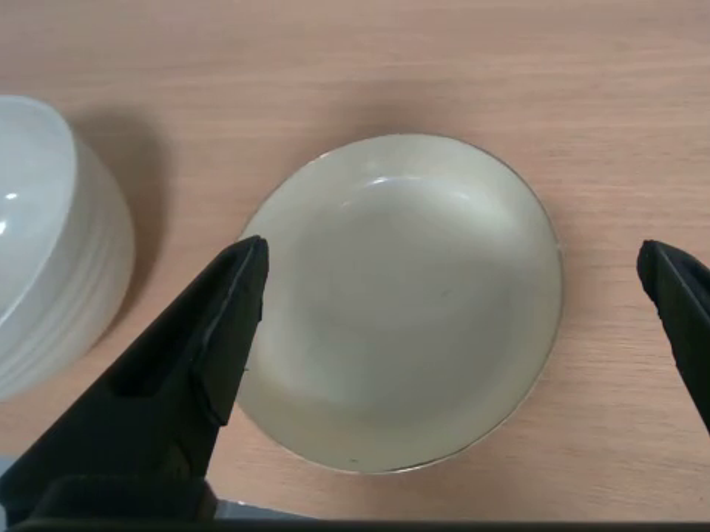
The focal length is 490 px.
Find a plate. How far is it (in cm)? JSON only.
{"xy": [400, 296], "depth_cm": 22.8}
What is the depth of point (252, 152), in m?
0.291
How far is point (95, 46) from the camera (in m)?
0.369
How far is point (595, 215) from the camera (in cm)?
21.9
